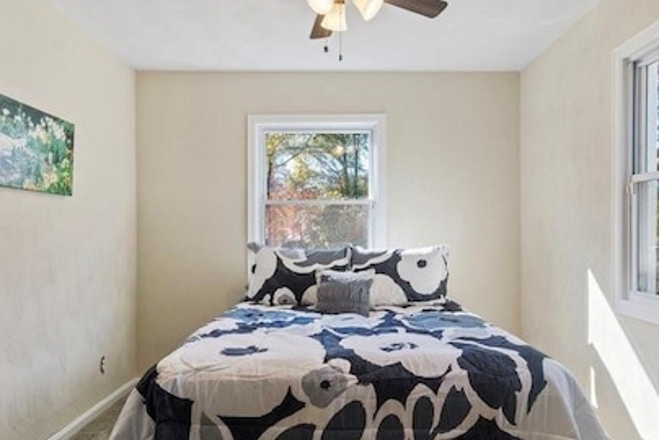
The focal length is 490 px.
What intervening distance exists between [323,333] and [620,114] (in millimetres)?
1848

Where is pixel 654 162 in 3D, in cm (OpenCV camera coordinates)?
(158, -28, 232)

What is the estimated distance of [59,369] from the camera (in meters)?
2.73

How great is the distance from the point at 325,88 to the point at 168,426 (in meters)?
2.81

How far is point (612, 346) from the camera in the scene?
97.2 inches

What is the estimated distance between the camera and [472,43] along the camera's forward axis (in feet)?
10.5

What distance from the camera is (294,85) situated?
3793mm

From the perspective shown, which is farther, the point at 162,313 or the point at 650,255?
the point at 162,313

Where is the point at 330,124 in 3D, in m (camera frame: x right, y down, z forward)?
(0.01, -0.74, 3.83)

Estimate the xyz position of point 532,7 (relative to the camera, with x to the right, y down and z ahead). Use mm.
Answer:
(1135, -1184, 2715)

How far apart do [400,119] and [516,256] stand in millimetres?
1389

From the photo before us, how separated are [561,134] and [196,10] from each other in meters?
2.32

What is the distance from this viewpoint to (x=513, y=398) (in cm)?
162

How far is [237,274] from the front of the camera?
3.74m

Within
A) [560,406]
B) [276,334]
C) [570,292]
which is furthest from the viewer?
[570,292]

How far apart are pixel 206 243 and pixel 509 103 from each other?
8.46 feet

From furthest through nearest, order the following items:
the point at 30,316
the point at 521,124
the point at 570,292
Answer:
the point at 521,124, the point at 570,292, the point at 30,316

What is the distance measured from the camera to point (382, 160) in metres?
3.75

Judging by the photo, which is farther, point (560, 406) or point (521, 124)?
point (521, 124)

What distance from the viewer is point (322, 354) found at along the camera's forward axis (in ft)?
5.94

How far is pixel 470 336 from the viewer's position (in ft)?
6.59

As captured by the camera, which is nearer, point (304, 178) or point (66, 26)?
point (66, 26)

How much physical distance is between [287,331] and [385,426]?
2.35 ft
